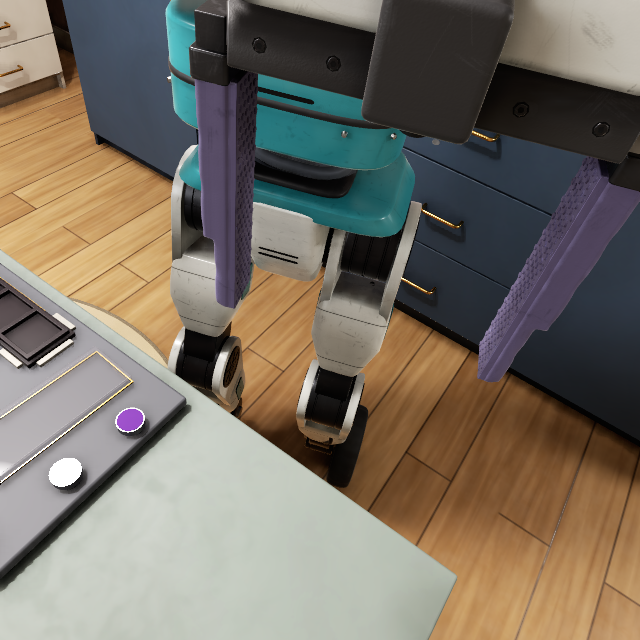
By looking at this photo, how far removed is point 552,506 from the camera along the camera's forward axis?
1.40 metres

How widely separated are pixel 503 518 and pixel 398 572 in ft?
3.39

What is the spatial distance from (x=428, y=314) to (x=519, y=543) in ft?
2.26

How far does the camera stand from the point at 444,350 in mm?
1709

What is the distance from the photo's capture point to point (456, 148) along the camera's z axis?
1287 mm

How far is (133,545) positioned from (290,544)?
0.13 meters

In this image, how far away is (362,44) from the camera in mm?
157

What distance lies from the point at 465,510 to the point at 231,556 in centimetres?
106.0

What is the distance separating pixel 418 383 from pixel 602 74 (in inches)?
59.20

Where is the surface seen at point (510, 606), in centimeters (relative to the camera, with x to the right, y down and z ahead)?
(44.2, 66.4, 122.5)

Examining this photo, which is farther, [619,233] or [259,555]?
[619,233]

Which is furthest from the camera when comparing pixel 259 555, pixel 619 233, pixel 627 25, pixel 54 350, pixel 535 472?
pixel 535 472

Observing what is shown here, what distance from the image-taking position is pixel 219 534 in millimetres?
459

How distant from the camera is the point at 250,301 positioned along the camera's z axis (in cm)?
174.3

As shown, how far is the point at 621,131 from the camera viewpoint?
0.511ft

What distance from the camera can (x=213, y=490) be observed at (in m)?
0.48

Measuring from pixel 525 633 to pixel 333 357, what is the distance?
82.6 cm

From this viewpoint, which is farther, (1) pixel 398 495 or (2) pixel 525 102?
(1) pixel 398 495

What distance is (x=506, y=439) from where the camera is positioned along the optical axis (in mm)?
1519

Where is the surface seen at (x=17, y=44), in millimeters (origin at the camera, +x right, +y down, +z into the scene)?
(-1246, -1135, 2175)

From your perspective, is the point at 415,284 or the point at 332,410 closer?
the point at 332,410

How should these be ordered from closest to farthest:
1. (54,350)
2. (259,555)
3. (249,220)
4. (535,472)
(249,220)
(259,555)
(54,350)
(535,472)

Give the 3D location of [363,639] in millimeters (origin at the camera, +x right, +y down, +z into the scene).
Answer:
(35, 255, 421)
